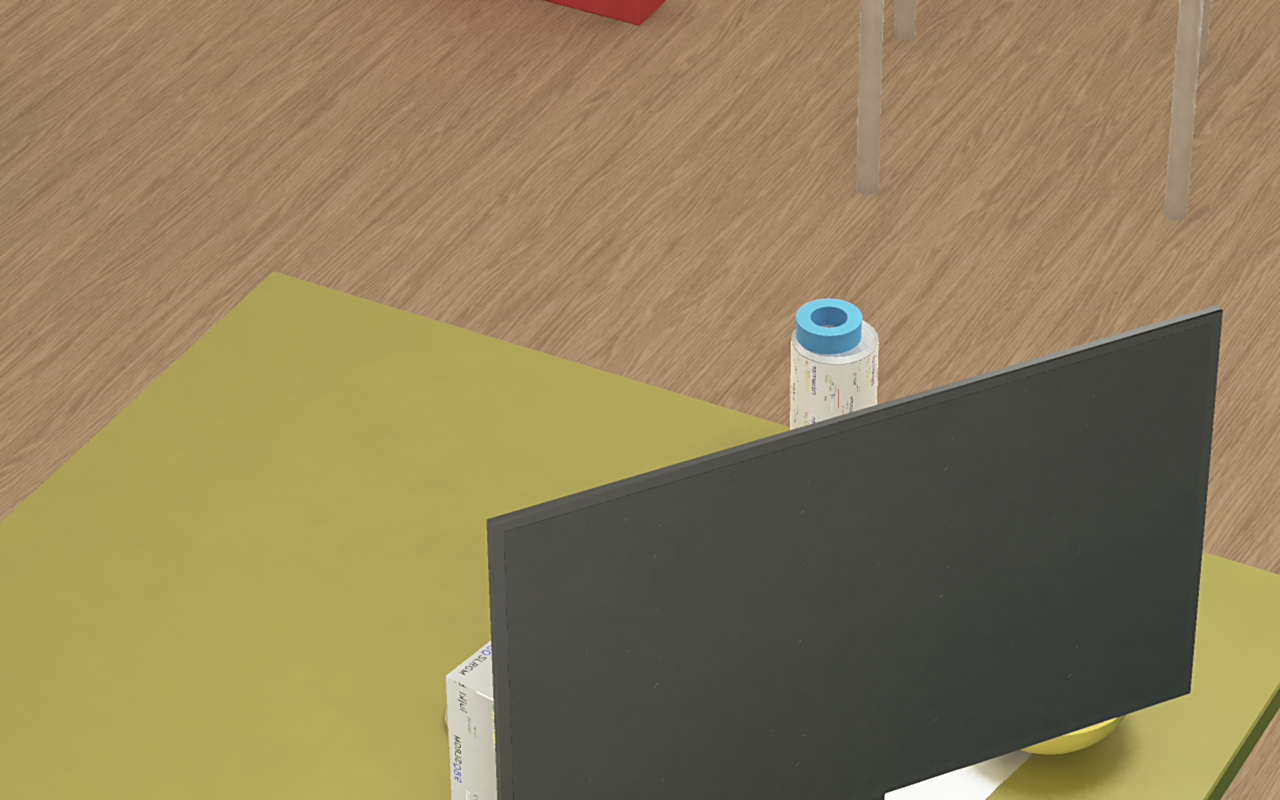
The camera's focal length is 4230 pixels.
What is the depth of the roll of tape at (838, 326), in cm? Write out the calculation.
Real size ≈ 5.5 cm
Opposite edges: (796, 326), (861, 326)
Size in the image = 861 - 796 = 65 px
Distance from the camera = focal length × real size / size in the image = 4230 × 5.5 / 65 = 357.9 cm
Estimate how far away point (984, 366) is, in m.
4.93
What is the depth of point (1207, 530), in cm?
466.5
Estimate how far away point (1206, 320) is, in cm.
304.2
